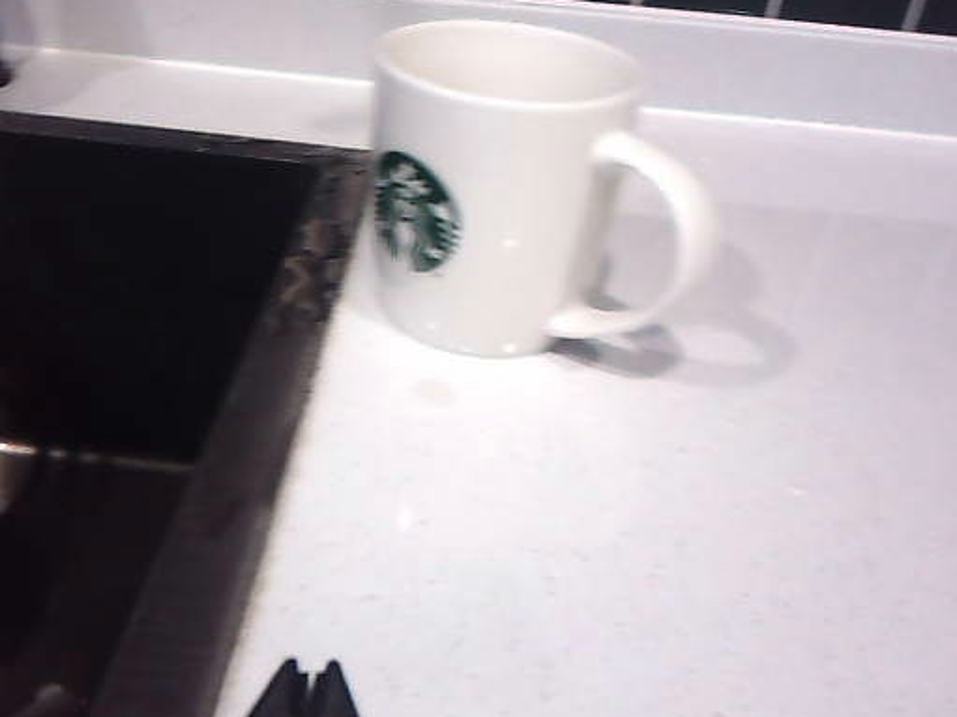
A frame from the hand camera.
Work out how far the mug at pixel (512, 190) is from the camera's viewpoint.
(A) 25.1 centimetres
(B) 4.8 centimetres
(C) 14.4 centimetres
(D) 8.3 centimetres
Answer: A
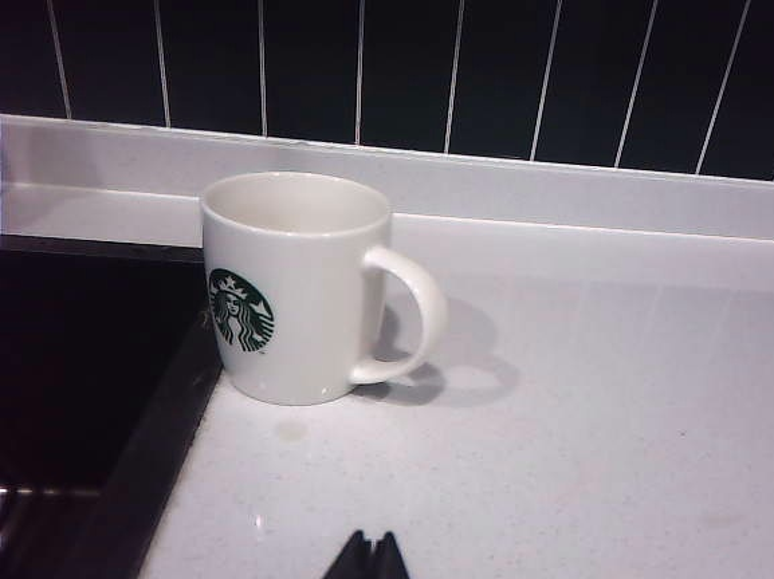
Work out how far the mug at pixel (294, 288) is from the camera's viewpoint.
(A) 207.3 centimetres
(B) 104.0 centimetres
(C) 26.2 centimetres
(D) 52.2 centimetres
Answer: C
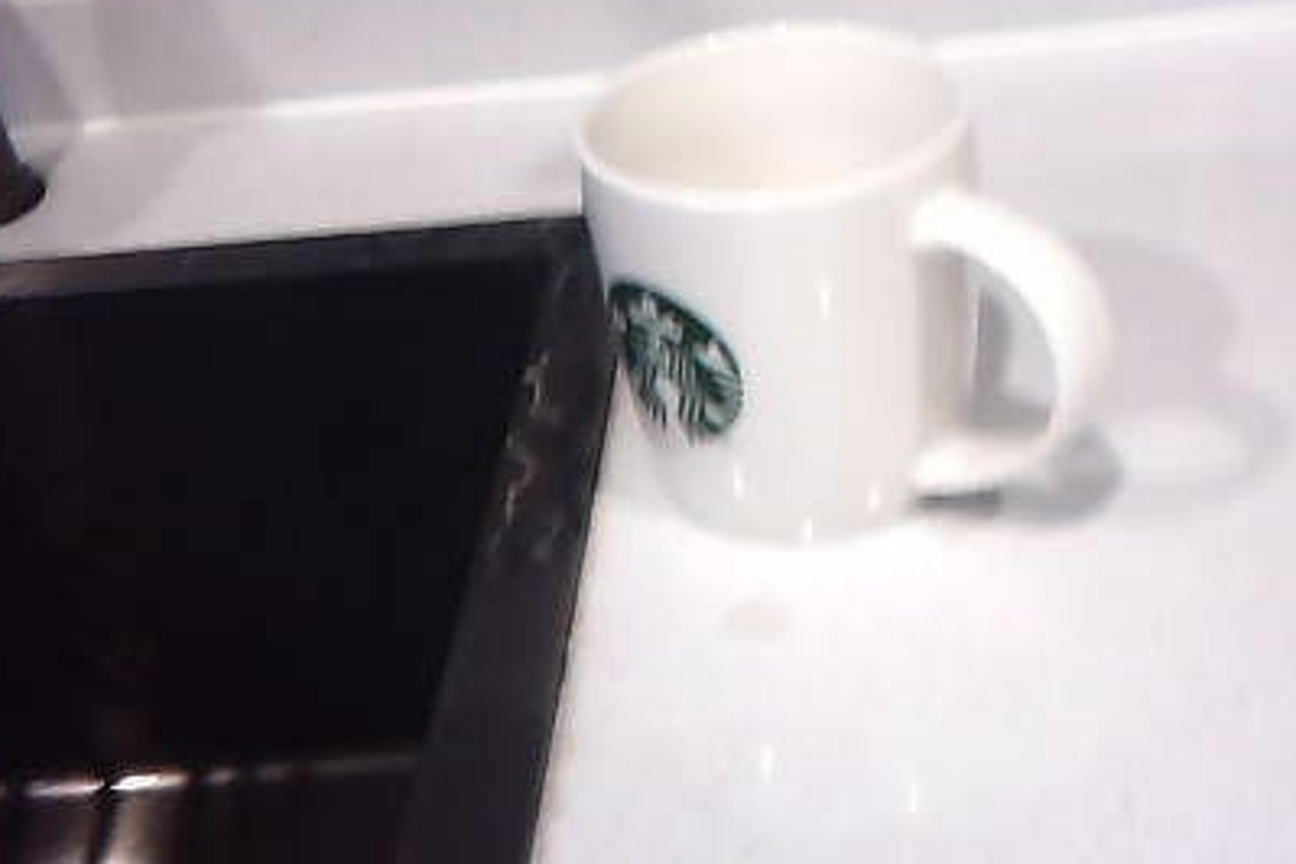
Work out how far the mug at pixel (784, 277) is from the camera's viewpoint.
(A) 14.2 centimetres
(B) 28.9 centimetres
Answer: B
